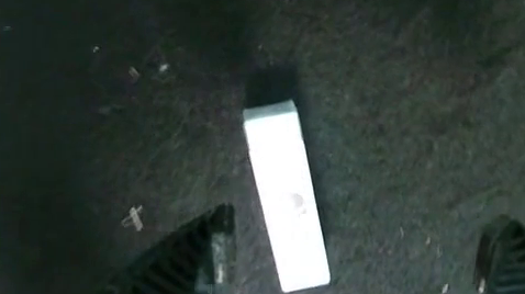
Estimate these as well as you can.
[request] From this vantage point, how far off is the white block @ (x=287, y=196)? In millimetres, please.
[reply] It's about 165 mm away.
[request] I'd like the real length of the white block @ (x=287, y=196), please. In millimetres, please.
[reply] Maybe 67 mm.
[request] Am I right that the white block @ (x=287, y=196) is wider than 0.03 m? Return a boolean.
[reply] False
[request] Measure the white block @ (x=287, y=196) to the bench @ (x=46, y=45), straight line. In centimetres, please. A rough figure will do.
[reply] Around 9 cm, point to point.
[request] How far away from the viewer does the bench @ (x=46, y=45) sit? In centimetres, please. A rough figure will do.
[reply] The camera is 16 cm from the bench @ (x=46, y=45).
